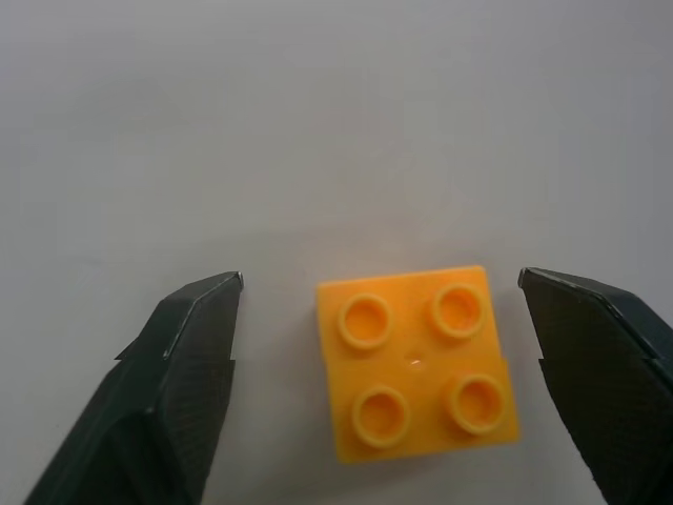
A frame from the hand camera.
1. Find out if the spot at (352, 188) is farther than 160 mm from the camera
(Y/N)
N
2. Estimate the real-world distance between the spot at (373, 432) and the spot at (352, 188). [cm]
Around 6.3 cm
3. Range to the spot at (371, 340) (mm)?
Around 80 mm
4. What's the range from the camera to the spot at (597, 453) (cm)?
Around 7.0 cm
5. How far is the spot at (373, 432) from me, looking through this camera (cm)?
Around 7.8 cm
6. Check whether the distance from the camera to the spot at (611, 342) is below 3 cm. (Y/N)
N
